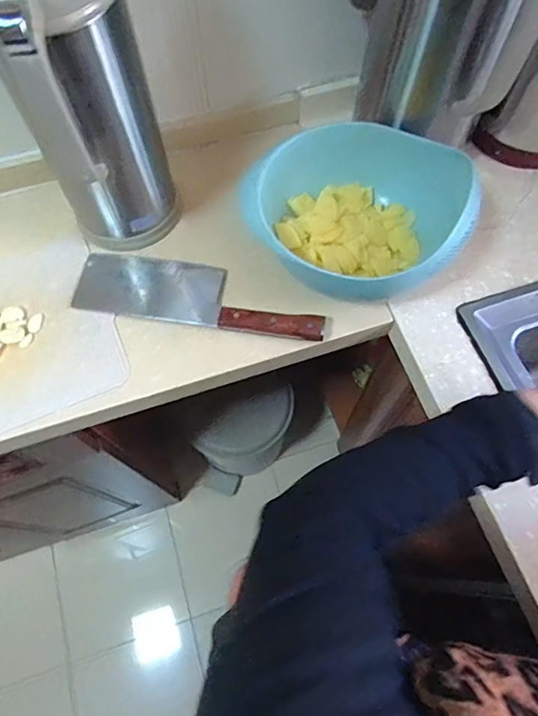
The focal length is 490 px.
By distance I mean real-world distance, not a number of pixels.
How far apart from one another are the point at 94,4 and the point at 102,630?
1533mm

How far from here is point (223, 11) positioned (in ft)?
1.851

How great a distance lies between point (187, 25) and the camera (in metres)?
0.542

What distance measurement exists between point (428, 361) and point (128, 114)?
0.412 meters

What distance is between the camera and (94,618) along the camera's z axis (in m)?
1.347

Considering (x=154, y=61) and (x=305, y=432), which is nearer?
(x=154, y=61)

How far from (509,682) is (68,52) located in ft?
1.711

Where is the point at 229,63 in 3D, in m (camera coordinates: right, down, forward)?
(-0.050, -0.379, 0.618)

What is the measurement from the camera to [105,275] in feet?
1.977

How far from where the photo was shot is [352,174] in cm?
60.5

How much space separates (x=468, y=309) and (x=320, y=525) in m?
0.384

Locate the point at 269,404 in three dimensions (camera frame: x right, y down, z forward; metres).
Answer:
(0.002, 0.104, 1.099)

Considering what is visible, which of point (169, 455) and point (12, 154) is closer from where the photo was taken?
point (12, 154)

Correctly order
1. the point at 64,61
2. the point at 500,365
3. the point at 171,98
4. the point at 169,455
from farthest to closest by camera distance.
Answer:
the point at 169,455
the point at 171,98
the point at 500,365
the point at 64,61

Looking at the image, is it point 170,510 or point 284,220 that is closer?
point 284,220

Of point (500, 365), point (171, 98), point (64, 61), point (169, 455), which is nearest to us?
point (64, 61)

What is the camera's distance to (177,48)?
22.07 inches

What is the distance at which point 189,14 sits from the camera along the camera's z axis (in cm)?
53.3

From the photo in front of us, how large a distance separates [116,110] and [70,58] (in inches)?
2.78

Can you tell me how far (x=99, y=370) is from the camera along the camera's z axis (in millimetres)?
555

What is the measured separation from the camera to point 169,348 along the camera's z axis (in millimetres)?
571

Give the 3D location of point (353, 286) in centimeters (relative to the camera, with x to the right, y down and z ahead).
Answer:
(8.6, -7.3, 49.2)

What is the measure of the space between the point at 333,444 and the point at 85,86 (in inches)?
42.11
